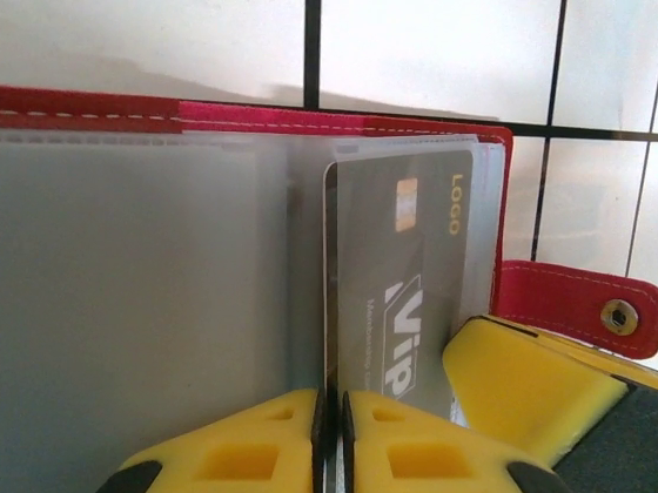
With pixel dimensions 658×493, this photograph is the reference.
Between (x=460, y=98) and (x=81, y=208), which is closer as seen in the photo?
(x=81, y=208)

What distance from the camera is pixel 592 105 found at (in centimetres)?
17.4

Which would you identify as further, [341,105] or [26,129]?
[341,105]

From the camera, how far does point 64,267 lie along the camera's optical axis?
64 millimetres

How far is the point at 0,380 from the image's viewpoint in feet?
0.203

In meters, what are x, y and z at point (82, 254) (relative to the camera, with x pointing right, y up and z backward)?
(-0.035, -0.001, -0.066)

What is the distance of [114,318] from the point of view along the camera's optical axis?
0.070 m

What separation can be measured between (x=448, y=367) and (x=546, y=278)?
0.044 metres

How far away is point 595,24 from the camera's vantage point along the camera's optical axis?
0.535 ft

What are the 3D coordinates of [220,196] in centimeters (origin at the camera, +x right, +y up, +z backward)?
(-1.8, 0.8, -7.7)

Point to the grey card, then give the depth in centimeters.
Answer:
(408, 275), 10.8 centimeters

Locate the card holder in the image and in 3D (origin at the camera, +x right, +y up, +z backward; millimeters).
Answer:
(72, 108), at (-36, 19, -65)

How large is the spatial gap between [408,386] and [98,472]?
7.1cm

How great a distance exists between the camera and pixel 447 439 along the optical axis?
0.234 feet

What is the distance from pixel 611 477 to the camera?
3.53 inches

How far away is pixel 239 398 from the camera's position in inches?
3.34

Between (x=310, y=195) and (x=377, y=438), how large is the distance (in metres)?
0.044

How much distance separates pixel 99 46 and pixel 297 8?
0.123 feet

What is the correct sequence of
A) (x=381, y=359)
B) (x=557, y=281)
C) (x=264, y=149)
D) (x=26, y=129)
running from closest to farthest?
(x=26, y=129), (x=264, y=149), (x=381, y=359), (x=557, y=281)
